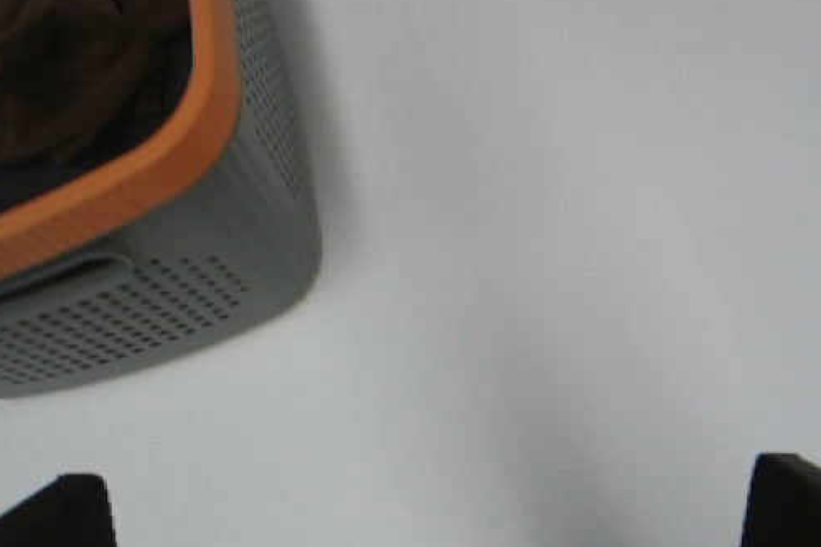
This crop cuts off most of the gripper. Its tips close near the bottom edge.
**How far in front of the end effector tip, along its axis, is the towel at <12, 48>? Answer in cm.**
33.4 centimetres.

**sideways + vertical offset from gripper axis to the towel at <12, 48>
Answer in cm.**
20.2 centimetres to the left; 4.8 centimetres up.

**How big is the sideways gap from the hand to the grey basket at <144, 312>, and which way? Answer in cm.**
13.5 centimetres to the left.

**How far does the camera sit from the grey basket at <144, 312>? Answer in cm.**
40.9 centimetres.

